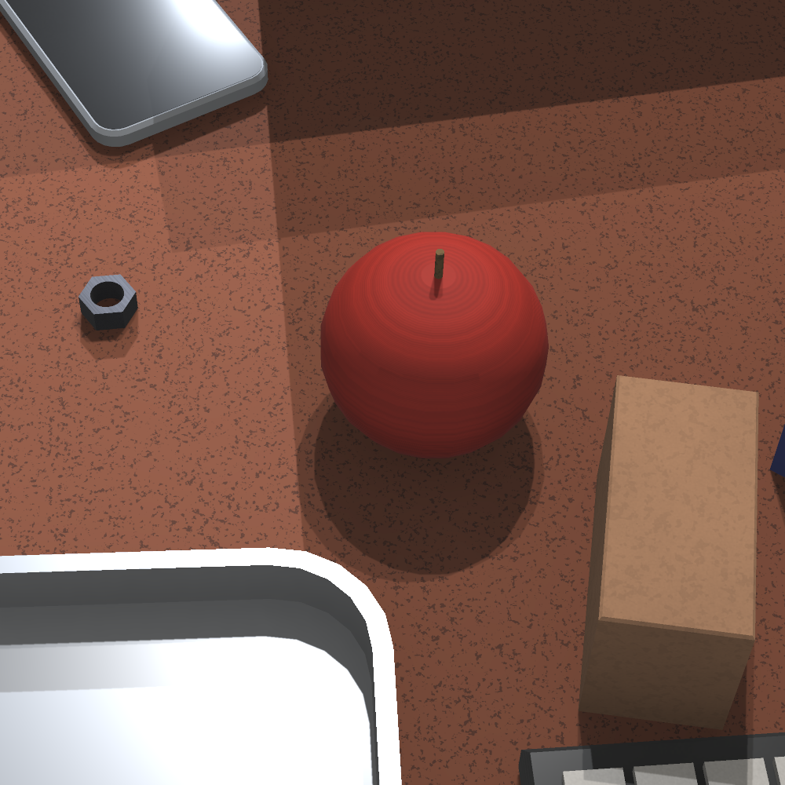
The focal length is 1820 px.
far object the box located at (672, 554) vs the nut located at (106, 291): The nut.
distance from camera to pixel (703, 768): 19.1 inches.
pixel (655, 567) camera distance: 18.9 inches.
pixel (86, 293) z-depth: 23.2 inches.
closer to viewer pixel (379, 145) vs pixel (301, 646): Pixel (301, 646).
pixel (321, 223) z-depth: 24.5 inches.
pixel (389, 368) depth: 20.5 inches.
